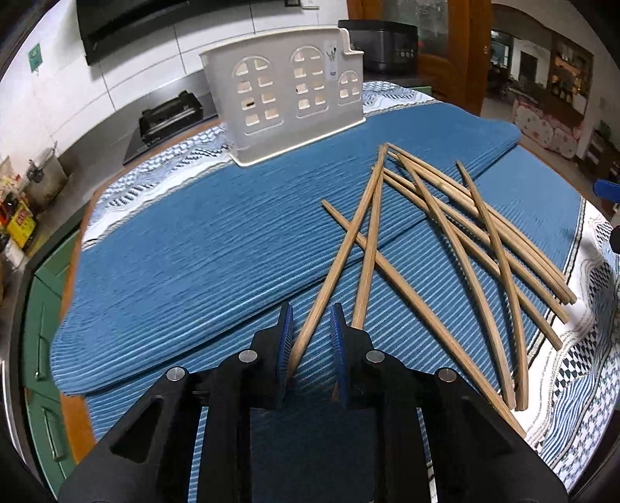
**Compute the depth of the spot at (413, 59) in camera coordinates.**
Around 64.8 centimetres.

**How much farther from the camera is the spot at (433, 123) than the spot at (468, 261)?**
Around 15.4 centimetres.

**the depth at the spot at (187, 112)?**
Around 55.9 centimetres.

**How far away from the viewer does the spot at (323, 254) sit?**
Around 16.1 centimetres.

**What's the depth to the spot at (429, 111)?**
Around 32.8 centimetres.

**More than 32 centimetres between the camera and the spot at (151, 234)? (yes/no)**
No.

